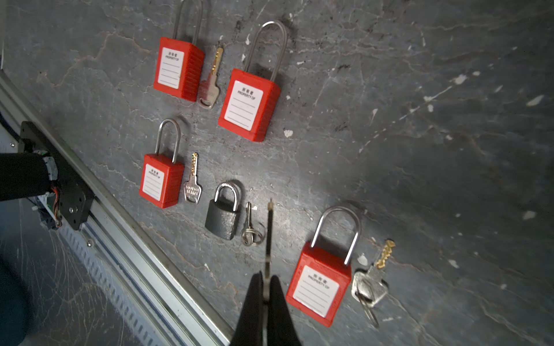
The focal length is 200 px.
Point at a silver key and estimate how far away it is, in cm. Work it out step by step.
Pixel: (193, 189)
Opposite edges: (192, 153), (192, 202)
Apparent size = 202 - 153 = 49 px
Physical size: about 5.0 cm
Depth = focal length * physical size / apparent size = 200 * 5.0 / 49 = 20.4 cm
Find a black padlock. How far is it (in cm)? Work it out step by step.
Pixel: (222, 218)
Opposite edges: (208, 206), (239, 213)
Apparent size = sqrt((239 - 208)^2 + (213 - 206)^2) = 32 px
Physical size: about 3.2 cm
Depth = focal length * physical size / apparent size = 200 * 3.2 / 32 = 20.0 cm
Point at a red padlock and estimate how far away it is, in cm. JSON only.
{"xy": [322, 278], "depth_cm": 14.7}
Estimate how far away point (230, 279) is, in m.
0.205
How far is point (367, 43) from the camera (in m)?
0.137
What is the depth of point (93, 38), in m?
0.249
